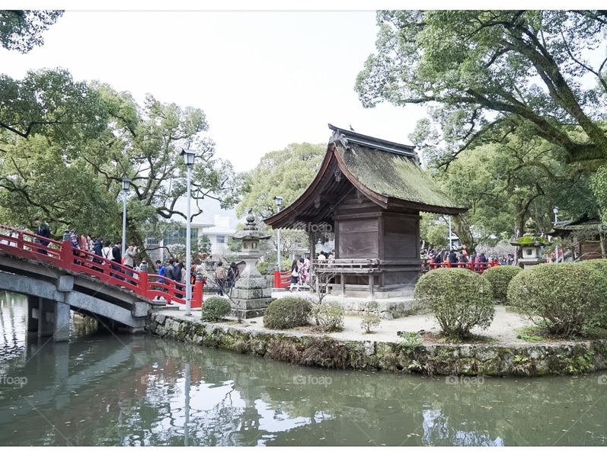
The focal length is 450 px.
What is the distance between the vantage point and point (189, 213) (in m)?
14.7

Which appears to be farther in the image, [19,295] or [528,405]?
[19,295]

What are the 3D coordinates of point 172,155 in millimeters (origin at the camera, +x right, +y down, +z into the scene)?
(-7283, -4000, 25098)

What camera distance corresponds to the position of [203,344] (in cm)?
1292

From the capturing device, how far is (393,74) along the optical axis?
17514 mm

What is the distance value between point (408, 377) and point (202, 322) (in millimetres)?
6546

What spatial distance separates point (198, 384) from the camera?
9.08 metres

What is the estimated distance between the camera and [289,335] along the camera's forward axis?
10957 mm

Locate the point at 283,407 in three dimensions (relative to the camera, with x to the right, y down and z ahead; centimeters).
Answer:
(-33, 302, 763)

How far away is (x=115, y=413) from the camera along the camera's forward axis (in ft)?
24.1

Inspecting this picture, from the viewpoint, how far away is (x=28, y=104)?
40.9ft

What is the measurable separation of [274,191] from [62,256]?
2467 cm

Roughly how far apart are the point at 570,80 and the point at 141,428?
53.4ft

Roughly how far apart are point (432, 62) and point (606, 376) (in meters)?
8.40

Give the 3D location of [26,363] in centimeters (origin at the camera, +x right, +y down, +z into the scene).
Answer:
(-677, 330, 1099)

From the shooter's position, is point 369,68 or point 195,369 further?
point 369,68

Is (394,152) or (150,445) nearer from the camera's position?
(150,445)

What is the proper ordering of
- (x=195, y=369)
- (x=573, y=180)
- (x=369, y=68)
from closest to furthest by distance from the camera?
(x=195, y=369) → (x=369, y=68) → (x=573, y=180)

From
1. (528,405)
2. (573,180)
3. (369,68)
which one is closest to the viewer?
(528,405)

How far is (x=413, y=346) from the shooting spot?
9537 mm

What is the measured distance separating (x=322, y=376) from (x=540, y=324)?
17.2 feet

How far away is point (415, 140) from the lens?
21.6 meters

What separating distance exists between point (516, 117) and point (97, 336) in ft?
57.1
